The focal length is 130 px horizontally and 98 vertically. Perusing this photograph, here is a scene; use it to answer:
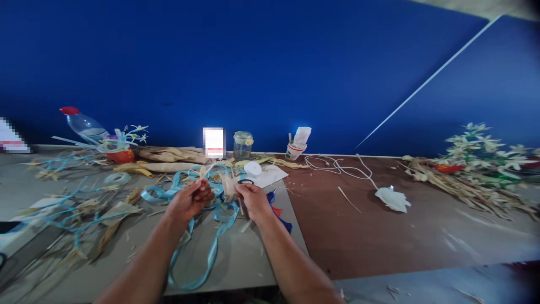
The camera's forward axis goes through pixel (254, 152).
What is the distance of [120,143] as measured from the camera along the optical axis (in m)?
0.395

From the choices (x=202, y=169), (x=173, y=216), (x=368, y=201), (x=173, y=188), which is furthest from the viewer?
(x=368, y=201)

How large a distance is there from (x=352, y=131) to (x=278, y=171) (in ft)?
1.430

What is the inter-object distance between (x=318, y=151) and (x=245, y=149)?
0.392 m

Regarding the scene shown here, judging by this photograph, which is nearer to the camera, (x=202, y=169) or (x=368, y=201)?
(x=202, y=169)

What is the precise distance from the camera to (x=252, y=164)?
1.585 ft

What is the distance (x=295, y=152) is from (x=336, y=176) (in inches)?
8.00

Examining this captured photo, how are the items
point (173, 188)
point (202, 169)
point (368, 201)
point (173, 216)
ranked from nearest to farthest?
point (173, 216) < point (202, 169) < point (173, 188) < point (368, 201)

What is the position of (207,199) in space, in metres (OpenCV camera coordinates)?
(-0.114, 0.151, 0.323)

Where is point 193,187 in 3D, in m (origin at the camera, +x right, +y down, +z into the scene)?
(-0.139, 0.107, 0.303)

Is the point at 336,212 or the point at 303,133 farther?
the point at 303,133

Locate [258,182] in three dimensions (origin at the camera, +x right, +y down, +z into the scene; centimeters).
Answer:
(1.3, 14.0, 45.8)

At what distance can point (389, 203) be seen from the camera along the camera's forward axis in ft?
1.442

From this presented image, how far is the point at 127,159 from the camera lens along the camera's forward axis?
460mm

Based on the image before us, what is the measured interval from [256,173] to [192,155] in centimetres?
25.0

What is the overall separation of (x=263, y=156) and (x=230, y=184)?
0.271m

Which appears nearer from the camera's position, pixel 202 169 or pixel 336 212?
pixel 202 169

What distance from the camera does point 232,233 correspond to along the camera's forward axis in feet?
1.040

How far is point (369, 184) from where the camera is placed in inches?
20.02

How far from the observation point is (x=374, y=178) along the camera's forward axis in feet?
1.810

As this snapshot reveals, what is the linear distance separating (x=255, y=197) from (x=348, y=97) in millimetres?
698

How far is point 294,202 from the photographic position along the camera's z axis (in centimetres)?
41.3

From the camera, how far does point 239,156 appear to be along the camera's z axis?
564 mm
